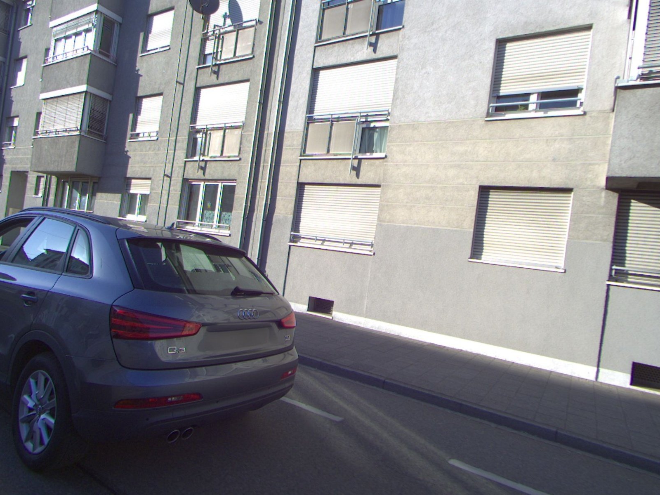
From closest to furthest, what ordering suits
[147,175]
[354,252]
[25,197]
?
[354,252], [147,175], [25,197]

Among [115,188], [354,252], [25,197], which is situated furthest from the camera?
[25,197]

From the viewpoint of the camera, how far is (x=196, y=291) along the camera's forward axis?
2.74 metres

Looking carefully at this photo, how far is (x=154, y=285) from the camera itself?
234 cm

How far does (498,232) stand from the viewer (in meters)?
7.43

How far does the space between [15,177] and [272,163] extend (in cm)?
1608

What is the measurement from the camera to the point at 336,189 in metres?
9.49

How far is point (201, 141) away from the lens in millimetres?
12023

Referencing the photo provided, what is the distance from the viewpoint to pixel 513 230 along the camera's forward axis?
727cm

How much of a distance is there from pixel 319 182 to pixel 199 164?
14.2 ft

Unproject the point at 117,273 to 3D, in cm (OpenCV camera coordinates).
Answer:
(-132, 16, 259)

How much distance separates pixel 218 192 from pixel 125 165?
4.74 meters

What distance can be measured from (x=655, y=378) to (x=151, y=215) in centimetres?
1318

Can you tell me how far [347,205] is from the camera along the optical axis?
367 inches

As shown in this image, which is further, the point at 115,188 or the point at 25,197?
the point at 25,197

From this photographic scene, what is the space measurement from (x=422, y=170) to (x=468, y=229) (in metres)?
1.50

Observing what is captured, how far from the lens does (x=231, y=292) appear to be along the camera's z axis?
2.97 m

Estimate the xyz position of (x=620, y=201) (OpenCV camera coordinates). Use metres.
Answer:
(4.66, -0.71, 6.39)

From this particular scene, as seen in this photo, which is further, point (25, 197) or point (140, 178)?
point (25, 197)

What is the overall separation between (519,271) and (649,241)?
191cm

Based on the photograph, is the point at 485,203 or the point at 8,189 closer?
the point at 485,203

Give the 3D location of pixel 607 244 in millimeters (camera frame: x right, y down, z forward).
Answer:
(4449, -43, 6371)

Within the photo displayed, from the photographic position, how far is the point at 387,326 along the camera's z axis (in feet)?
27.3
